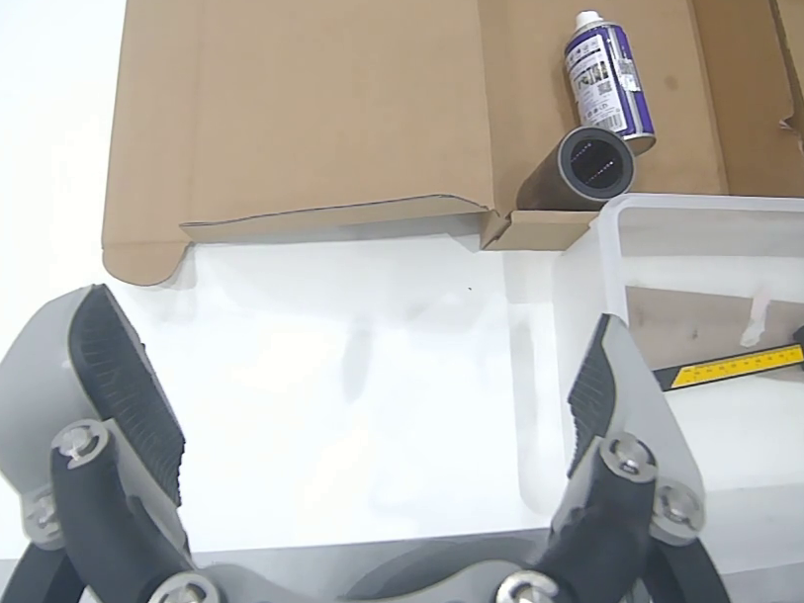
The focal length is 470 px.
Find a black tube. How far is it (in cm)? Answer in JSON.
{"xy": [589, 168], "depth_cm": 30.6}
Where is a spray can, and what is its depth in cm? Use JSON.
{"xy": [602, 74], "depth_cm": 33.1}
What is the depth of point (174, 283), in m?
0.338
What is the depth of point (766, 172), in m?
0.327
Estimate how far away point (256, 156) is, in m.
0.328
